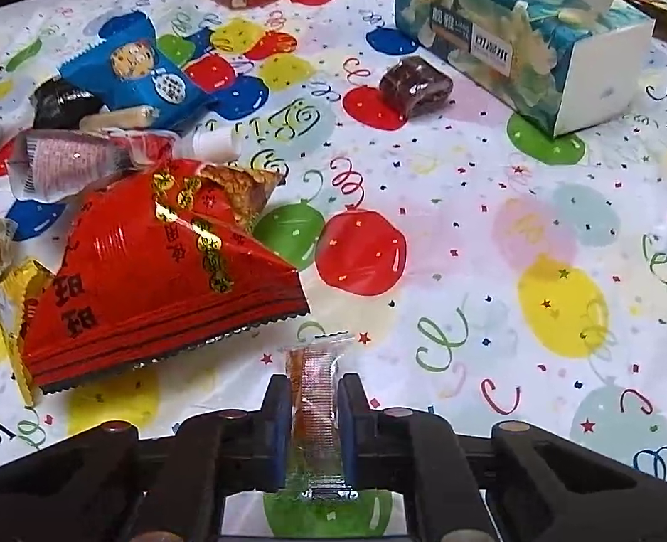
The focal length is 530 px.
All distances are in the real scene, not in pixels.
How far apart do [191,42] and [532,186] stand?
275mm

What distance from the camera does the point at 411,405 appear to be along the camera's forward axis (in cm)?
19.1

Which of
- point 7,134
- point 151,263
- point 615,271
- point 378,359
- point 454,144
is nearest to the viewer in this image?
point 151,263

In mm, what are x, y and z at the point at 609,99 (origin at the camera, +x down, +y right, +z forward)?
(-104, 170, 284)

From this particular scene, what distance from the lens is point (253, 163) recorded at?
0.917ft

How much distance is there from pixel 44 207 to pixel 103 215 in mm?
115

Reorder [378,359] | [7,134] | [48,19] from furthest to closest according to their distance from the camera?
[48,19] → [7,134] → [378,359]

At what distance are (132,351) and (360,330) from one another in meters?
0.09

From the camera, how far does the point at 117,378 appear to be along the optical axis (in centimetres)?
20.0

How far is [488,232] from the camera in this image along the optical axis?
0.792 ft

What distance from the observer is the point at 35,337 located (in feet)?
0.56

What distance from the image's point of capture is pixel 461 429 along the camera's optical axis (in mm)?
184

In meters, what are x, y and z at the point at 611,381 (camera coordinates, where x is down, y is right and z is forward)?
(0.045, 0.113, 0.192)

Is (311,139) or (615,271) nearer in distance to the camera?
(615,271)

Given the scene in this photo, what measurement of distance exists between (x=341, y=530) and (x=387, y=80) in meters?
0.24

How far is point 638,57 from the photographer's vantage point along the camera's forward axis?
272 mm

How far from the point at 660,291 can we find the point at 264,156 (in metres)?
0.21

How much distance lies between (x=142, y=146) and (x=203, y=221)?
61 millimetres

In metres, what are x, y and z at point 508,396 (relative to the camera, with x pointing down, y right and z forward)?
(0.048, 0.067, 0.192)

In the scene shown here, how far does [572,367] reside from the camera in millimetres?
198

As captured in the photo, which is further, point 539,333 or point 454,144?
point 454,144

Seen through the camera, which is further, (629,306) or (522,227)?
(522,227)

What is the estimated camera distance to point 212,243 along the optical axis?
174 mm
